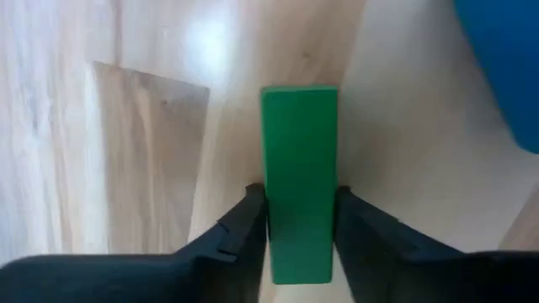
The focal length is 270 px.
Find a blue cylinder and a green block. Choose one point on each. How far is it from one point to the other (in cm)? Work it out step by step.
Blue cylinder: at (500, 55), depth ~ 7.6 cm
Green block: at (298, 108), depth ~ 8.2 cm
Offset in the image plane ~ 5.9 cm
Depth offset = 8.2 - 7.6 = 0.6 cm
Distance = sqrt(offset in the image plane**2 + depth offset**2) = sqrt(5.9**2 + 0.6**2) = 5.9 cm
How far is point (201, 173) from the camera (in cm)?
10.0
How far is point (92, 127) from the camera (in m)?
0.093
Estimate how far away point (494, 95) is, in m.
0.088
